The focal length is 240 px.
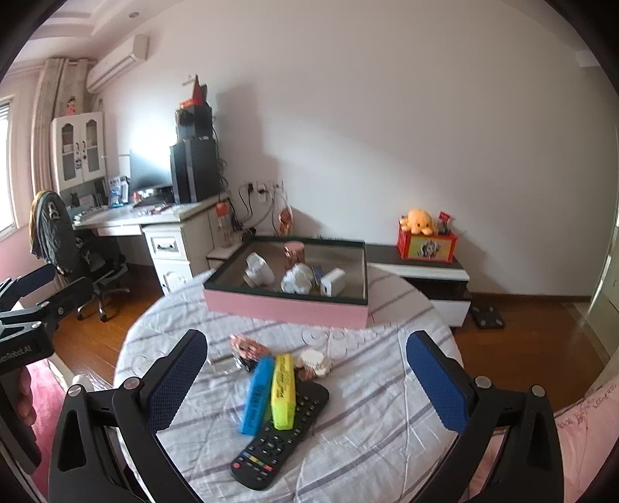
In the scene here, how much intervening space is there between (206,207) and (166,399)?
4.453 feet

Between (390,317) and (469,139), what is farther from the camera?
(469,139)

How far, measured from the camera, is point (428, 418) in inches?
8.15

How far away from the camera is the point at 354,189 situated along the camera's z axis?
1347 millimetres

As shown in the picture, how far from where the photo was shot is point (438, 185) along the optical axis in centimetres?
122.0

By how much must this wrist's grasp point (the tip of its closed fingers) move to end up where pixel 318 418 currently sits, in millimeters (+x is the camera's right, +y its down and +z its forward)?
(14, 135, 98)

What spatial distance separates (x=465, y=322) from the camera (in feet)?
4.23

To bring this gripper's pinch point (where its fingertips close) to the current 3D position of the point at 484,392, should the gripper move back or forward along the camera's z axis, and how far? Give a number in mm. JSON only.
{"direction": "back", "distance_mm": 75}

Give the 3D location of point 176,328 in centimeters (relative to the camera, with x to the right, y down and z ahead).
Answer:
(-22.1, 10.9, 35.8)

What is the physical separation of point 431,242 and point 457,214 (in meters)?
0.35

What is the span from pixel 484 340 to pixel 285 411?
149.4 cm

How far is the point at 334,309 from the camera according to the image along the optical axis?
353mm

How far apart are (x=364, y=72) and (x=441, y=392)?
1.52 meters

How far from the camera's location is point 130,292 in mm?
1667

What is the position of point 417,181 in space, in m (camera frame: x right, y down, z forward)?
(0.665, -0.494, 1.243)

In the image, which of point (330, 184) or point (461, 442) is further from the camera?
point (330, 184)

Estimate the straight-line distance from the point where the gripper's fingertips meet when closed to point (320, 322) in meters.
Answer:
0.25

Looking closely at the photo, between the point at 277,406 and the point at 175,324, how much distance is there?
251 millimetres

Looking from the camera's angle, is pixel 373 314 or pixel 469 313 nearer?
pixel 373 314

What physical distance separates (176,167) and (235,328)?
1149mm

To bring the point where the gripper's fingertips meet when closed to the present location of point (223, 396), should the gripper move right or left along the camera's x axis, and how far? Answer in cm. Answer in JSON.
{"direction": "left", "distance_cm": 10.2}

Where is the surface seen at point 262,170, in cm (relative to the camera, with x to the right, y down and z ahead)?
(-26.7, -59.2, 139.1)

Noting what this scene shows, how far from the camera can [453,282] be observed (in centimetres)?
108.7

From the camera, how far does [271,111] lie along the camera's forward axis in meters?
1.22

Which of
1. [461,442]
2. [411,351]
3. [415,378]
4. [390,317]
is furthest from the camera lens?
[390,317]

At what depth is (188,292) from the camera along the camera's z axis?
0.46 meters

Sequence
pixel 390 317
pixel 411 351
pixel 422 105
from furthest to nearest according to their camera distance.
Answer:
pixel 422 105 > pixel 390 317 > pixel 411 351
